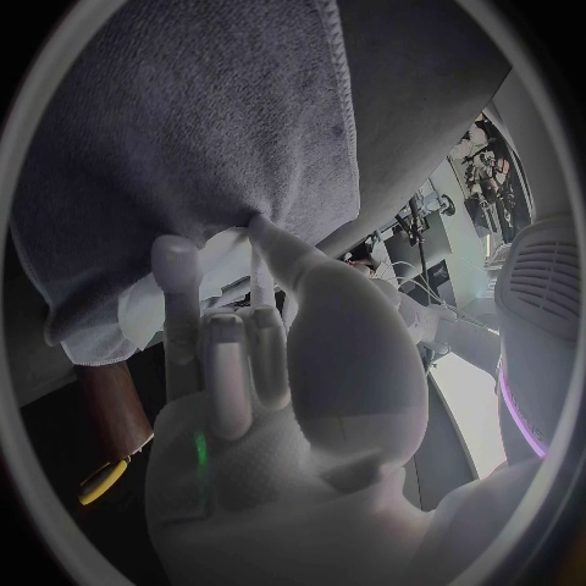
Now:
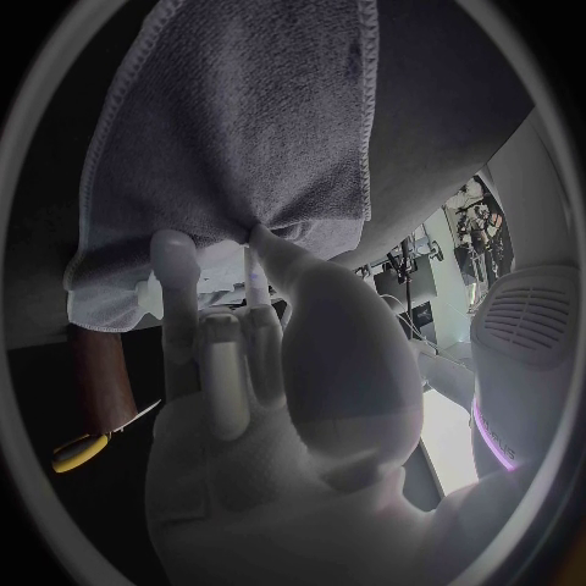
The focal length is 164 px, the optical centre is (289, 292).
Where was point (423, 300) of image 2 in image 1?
[437, 259]
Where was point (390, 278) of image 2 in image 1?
[401, 242]
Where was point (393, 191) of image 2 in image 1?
[390, 137]
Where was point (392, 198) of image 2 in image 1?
[390, 147]
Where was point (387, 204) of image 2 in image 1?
[385, 157]
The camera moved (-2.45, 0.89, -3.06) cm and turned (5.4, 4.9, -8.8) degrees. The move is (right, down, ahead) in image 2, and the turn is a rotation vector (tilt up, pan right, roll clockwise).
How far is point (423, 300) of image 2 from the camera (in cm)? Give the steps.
Match in image 1: (437, 259)
Lens distortion: too large to triangulate
Estimated depth ≈ 115.9 cm
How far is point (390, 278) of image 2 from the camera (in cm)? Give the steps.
Match in image 1: (401, 242)
Lens distortion: too large to triangulate
Estimated depth ≈ 126.6 cm
